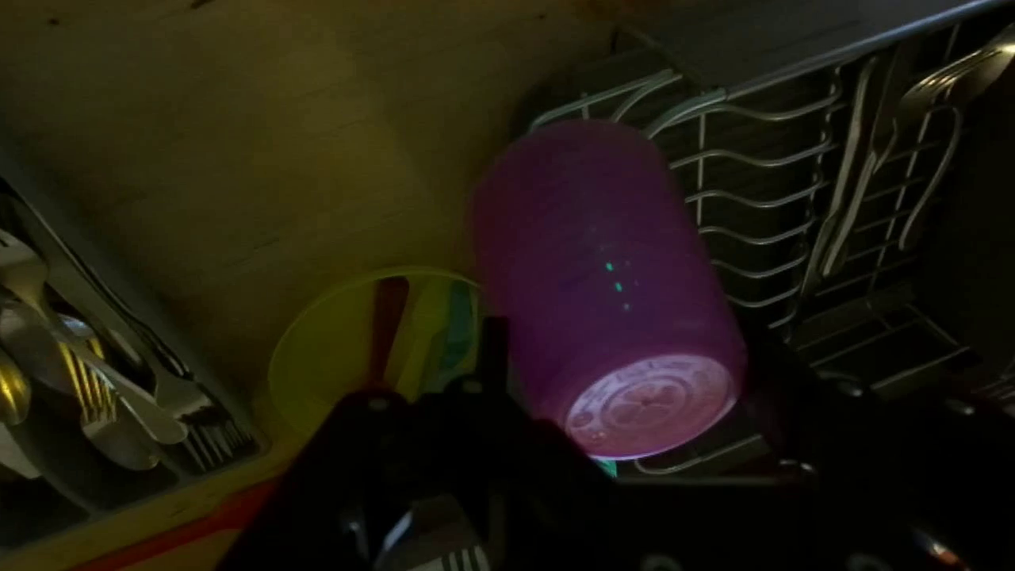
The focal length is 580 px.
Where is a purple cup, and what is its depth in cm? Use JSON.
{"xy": [629, 351], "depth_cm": 13.9}
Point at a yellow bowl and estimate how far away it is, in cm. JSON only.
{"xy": [319, 365], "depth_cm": 43.4}
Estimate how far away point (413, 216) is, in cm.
38.0
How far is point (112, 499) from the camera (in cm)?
40.5
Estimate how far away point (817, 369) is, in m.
0.51
